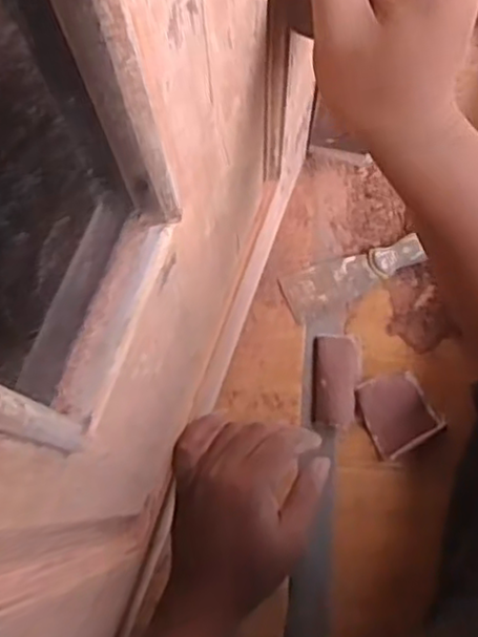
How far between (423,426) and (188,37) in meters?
0.498

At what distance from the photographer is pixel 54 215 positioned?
20.3 centimetres

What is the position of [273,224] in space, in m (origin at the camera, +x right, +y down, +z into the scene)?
(0.034, -0.093, 0.687)

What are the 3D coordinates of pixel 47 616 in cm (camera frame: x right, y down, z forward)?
(-7.4, 11.5, 30.4)

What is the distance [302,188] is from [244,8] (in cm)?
42.7

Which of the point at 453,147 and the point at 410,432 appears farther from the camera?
the point at 410,432

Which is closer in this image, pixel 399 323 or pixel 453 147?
pixel 453 147

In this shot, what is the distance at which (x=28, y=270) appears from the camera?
20.0 centimetres

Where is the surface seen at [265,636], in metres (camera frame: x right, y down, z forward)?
(0.023, 0.253, 0.611)

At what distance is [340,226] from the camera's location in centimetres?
71.0

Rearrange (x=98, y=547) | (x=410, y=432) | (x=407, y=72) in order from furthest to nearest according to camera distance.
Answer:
1. (x=410, y=432)
2. (x=98, y=547)
3. (x=407, y=72)

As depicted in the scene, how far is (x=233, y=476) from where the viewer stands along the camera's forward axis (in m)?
0.494

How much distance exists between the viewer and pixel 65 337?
27.9 centimetres

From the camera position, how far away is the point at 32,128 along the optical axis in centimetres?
17.0

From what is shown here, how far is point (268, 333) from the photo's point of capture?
2.211 feet

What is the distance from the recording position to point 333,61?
0.306 metres

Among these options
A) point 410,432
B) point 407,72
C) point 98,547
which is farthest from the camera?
point 410,432

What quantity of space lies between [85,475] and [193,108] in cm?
15.5

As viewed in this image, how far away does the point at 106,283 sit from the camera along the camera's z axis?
272mm

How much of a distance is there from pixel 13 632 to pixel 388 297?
496 mm

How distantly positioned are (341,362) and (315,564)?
0.170m

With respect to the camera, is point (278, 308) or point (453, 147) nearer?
point (453, 147)

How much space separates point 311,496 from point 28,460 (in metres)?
0.325
